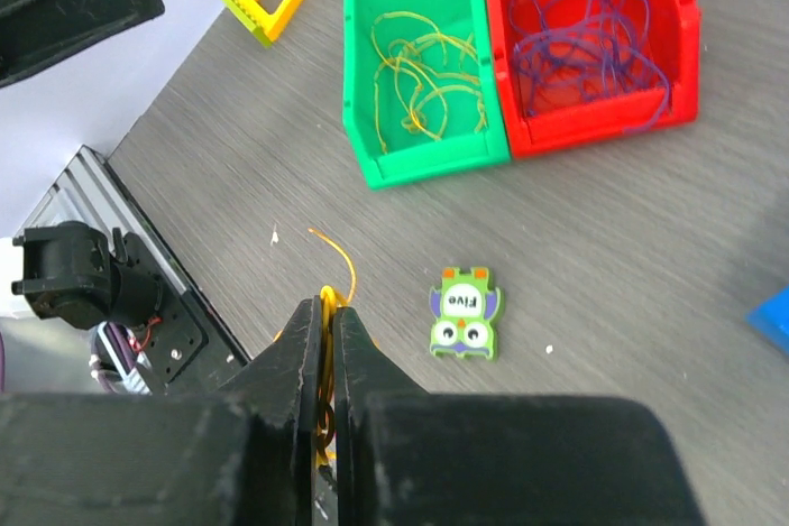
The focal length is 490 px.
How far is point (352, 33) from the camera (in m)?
0.420
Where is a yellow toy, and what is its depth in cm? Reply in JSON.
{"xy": [266, 24], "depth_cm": 57.2}
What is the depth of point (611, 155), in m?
0.368
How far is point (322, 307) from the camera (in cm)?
13.6
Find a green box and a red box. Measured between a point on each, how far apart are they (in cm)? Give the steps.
Green box: pixel (419, 158), depth ~ 40.0 cm
Red box: pixel (580, 122), depth ~ 34.6 cm
Gap across the image ~ 10.8 cm
Depth gap = 40.0 - 34.6 = 5.4 cm
Distance = sqrt(gap across the image**2 + depth gap**2) = sqrt(10.8**2 + 5.4**2) = 12.1 cm
